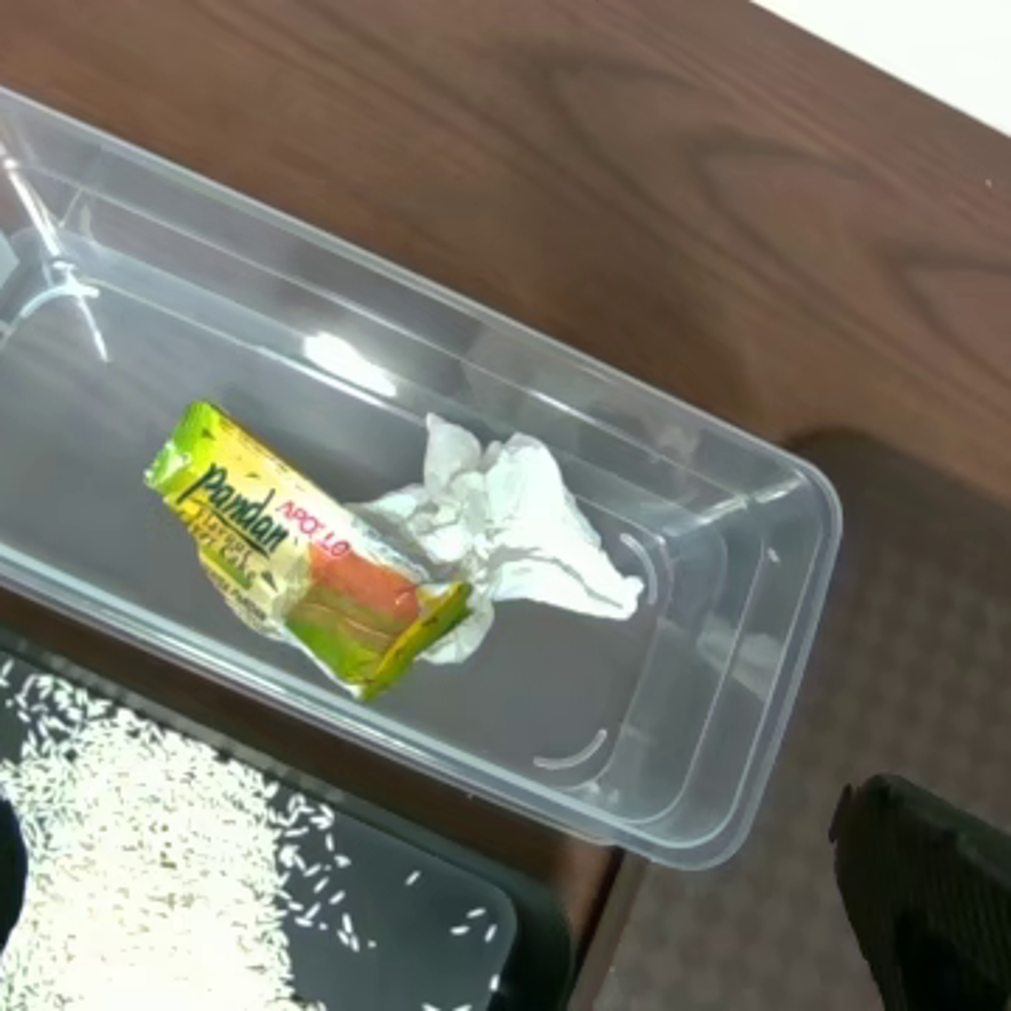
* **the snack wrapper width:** 5.6 centimeters
